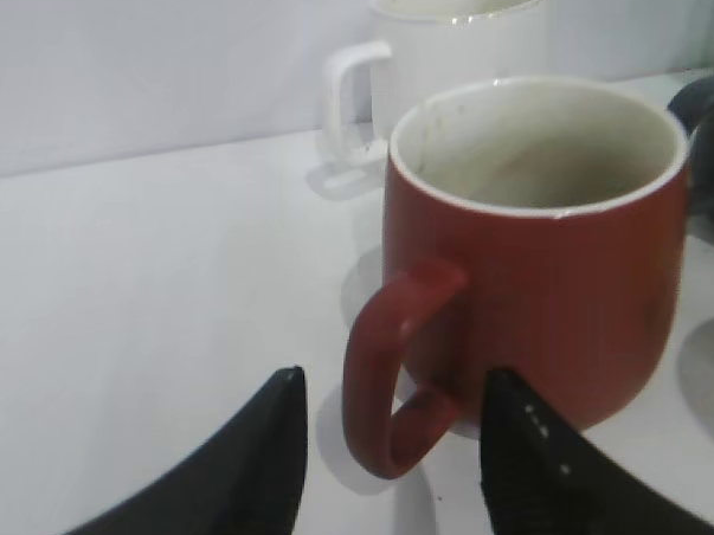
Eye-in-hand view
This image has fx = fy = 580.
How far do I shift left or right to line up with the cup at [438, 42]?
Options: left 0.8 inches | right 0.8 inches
right 0.8 inches
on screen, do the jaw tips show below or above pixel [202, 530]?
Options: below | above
above
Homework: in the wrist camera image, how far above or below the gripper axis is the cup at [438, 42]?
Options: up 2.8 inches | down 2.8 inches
up 2.8 inches
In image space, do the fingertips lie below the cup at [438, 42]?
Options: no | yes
yes
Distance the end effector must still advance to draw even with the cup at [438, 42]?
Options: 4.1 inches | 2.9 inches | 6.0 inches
6.0 inches
